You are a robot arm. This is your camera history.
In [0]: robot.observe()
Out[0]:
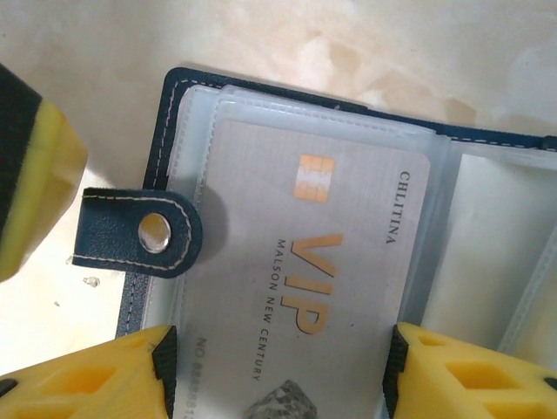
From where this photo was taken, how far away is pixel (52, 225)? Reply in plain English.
Close to 3.2 inches.
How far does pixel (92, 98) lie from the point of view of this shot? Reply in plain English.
That's 4.1 inches.
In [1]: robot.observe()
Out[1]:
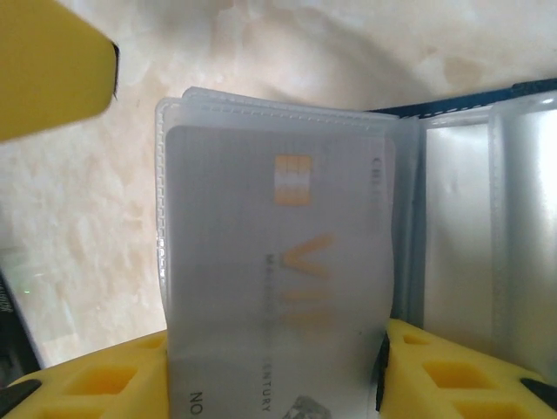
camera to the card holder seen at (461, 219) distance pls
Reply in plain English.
Approximately 3.3 inches.
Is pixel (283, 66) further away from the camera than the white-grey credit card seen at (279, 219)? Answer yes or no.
Yes.
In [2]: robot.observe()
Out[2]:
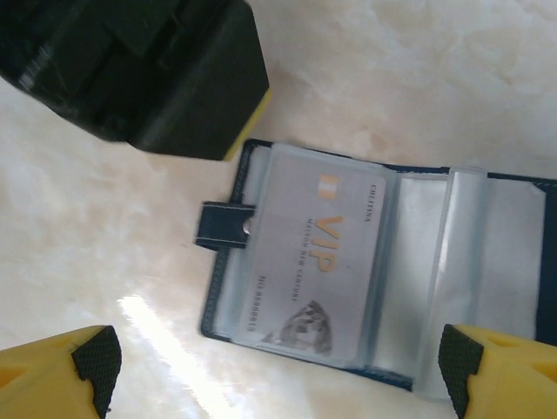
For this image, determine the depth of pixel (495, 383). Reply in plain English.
The depth is 2.8 inches.
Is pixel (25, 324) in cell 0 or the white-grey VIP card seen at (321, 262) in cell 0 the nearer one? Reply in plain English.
The white-grey VIP card seen at (321, 262) in cell 0 is nearer the lens.
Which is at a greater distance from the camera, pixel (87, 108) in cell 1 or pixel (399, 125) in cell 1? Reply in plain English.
I'd go with pixel (399, 125) in cell 1.
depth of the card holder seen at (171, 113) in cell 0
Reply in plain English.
Maybe 3.9 inches.
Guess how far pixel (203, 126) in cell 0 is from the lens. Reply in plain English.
Its depth is about 3.7 inches.
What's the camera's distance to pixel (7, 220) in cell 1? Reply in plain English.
Estimated at 10.9 inches.
